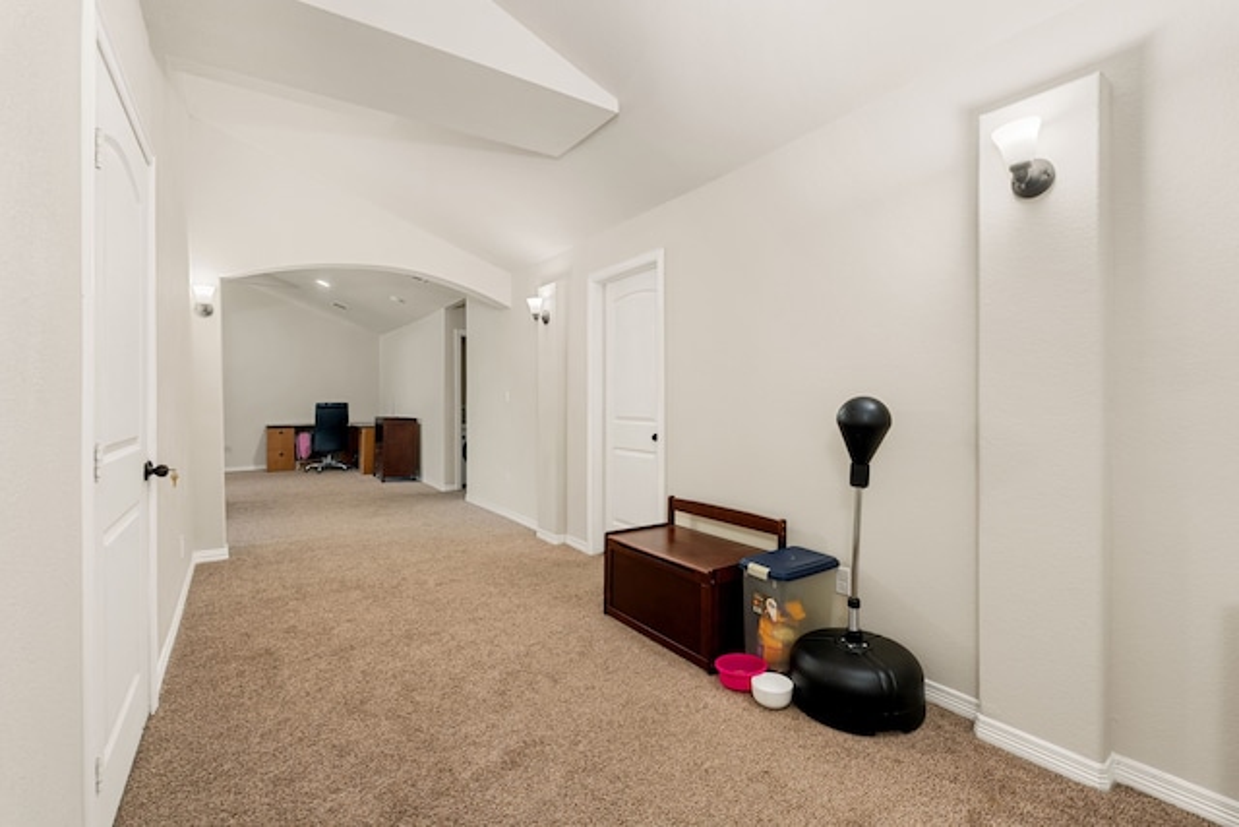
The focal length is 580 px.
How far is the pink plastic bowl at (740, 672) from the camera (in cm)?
241.8
